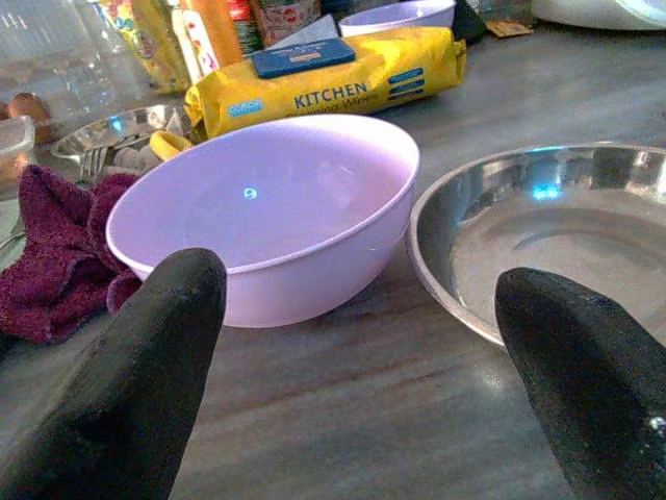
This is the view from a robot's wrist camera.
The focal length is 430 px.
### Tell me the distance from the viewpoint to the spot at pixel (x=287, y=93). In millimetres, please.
348mm

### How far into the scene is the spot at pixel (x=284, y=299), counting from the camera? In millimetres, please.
159mm

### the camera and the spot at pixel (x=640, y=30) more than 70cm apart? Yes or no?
no

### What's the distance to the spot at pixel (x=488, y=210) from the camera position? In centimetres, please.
21.7cm

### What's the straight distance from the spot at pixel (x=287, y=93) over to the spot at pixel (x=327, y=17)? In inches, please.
9.0in

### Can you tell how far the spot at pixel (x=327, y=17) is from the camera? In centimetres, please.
51.3cm

